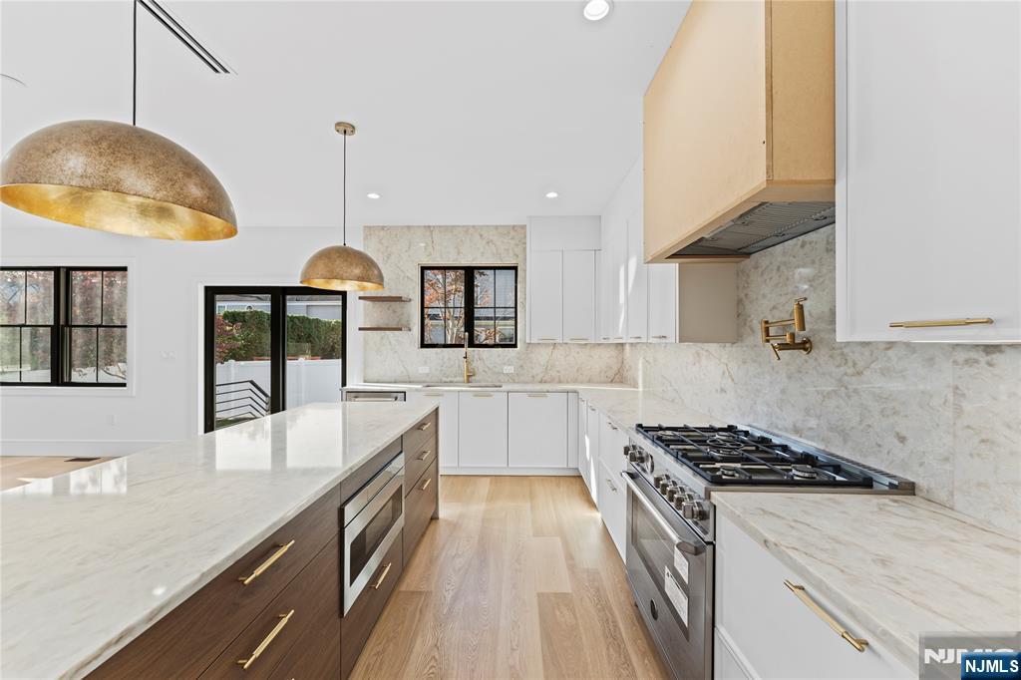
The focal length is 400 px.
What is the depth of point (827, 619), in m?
0.767
